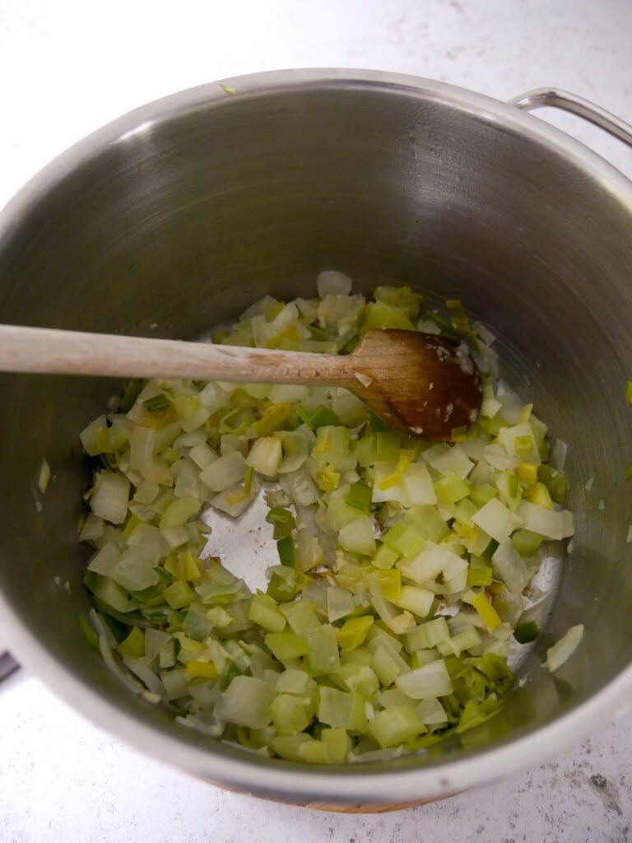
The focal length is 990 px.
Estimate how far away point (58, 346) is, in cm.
26.9
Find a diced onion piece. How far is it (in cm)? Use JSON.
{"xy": [546, 521], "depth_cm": 35.8}
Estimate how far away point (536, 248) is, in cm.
34.8
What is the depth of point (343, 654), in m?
0.335
